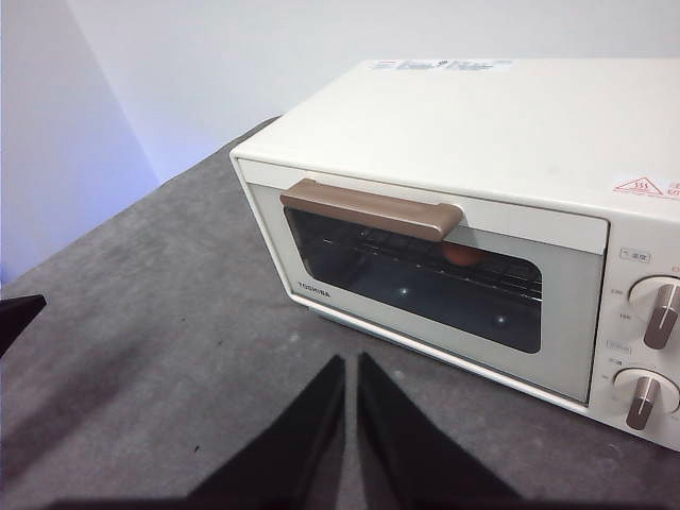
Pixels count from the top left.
Find the distance between point (460, 322) and point (322, 23). (Unit: centimeters) Tell me briefly.
Around 65.6 cm.

Which is nearest the camera out of point (311, 410) and point (97, 415)? Answer in a sentence.
The closer one is point (311, 410).

How much distance separates the camera from point (67, 346) in centimeters? Answer in a sentence.
The depth is 57.5 cm.

